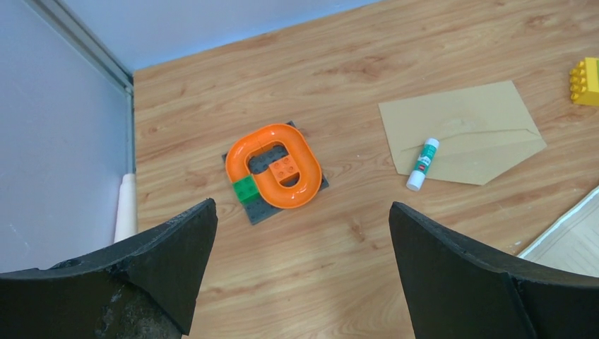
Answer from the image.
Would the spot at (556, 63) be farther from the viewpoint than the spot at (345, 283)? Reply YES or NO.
YES.

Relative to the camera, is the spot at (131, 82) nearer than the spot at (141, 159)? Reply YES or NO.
NO.

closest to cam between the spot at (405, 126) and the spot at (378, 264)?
spot at (378, 264)

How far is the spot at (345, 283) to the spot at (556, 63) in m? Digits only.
0.494

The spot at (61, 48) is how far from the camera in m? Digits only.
0.473

